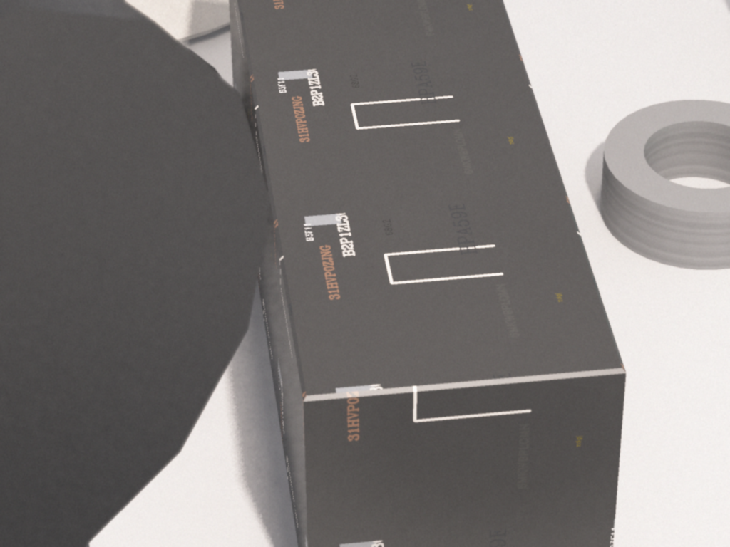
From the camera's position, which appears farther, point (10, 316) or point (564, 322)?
point (564, 322)

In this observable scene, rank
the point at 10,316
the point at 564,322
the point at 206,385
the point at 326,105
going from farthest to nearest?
the point at 326,105 > the point at 564,322 > the point at 206,385 > the point at 10,316

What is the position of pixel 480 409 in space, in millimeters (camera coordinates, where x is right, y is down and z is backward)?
(24, 29, -514)

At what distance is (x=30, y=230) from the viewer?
12.77 inches

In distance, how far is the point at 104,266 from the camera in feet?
1.105

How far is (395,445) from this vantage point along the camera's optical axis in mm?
517

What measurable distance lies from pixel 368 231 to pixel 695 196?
127 mm

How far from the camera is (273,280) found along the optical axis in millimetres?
577

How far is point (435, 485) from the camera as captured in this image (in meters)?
0.526

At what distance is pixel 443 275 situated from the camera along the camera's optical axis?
539mm

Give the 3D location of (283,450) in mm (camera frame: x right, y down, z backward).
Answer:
(-20, 43, -595)

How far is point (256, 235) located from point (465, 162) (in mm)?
223

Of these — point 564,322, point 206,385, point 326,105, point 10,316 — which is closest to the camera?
point 10,316

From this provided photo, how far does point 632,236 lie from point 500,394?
0.153 m

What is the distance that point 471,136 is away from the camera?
582 millimetres

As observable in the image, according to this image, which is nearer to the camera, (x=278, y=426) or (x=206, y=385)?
(x=206, y=385)

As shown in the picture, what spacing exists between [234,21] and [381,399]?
0.180 m

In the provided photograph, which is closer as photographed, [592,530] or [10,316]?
[10,316]

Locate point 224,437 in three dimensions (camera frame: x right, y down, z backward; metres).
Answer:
(-0.034, 0.040, -0.599)

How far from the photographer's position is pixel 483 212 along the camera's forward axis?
55.7 cm

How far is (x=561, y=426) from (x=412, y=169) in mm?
82

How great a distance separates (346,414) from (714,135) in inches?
8.05

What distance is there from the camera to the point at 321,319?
527 mm
